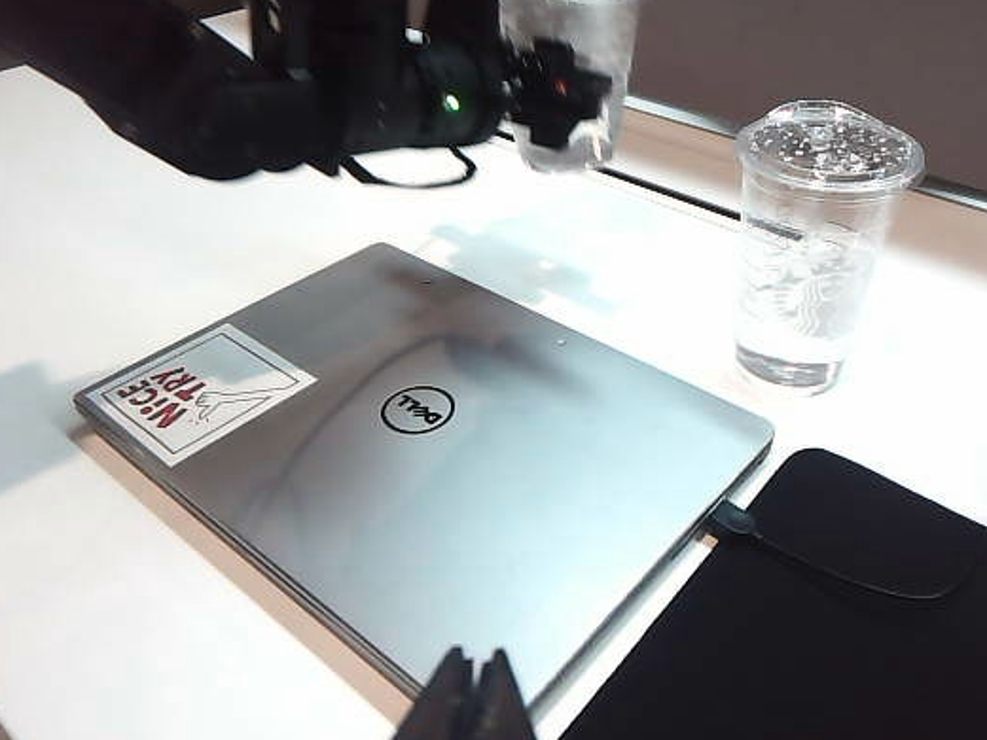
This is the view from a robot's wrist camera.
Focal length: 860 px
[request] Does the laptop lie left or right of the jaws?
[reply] left
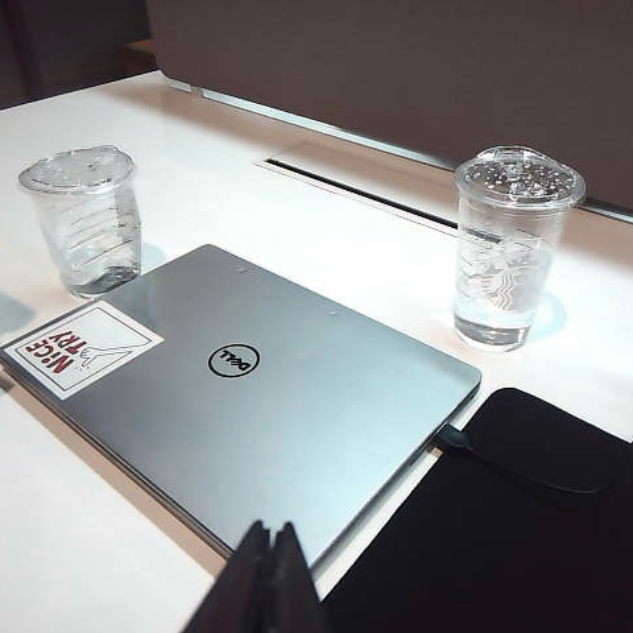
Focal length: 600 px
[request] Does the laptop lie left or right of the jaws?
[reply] left
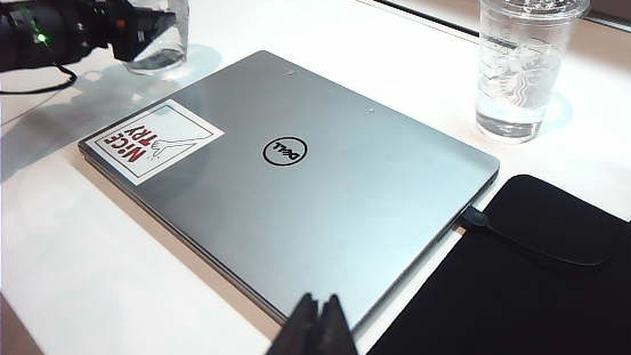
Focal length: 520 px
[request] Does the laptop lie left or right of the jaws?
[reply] left
